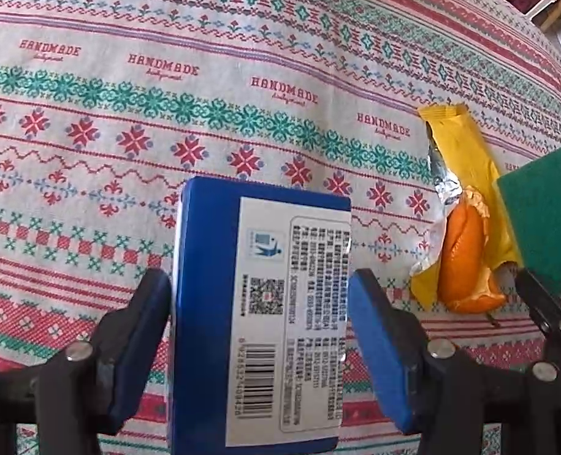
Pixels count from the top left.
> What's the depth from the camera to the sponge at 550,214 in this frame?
approximately 18.9 centimetres
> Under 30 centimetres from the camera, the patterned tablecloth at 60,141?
yes
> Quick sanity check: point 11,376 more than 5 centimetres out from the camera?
yes
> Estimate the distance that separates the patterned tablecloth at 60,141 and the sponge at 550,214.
approximately 28.0 centimetres
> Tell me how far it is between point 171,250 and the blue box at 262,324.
approximately 7.4 centimetres
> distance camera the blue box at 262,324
approximately 11.2 centimetres
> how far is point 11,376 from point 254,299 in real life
approximately 7.2 centimetres
